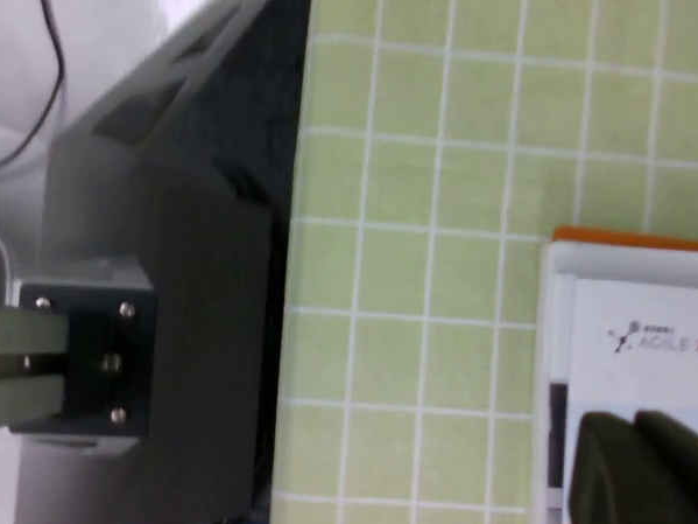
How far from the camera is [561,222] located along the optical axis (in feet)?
1.32

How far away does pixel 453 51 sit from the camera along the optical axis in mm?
409

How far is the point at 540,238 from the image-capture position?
401 millimetres

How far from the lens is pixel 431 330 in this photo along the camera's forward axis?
15.58 inches

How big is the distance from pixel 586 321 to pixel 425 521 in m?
0.14

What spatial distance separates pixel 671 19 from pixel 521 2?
87mm

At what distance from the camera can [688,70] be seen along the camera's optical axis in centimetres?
40.9

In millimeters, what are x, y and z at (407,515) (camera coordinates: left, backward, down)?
(-32, -387, 139)

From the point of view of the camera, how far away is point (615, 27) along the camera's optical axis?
0.41 metres

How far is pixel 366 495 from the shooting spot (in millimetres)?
388

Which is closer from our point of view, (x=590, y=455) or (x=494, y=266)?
(x=590, y=455)

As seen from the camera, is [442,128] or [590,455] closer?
[590,455]

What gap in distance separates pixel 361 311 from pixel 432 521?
0.397 feet

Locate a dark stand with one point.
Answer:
(150, 307)

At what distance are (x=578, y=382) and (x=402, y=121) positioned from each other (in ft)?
0.56

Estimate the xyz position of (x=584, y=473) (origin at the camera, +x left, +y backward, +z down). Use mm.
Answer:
(-36, -110, 33)

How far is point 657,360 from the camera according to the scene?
361 millimetres
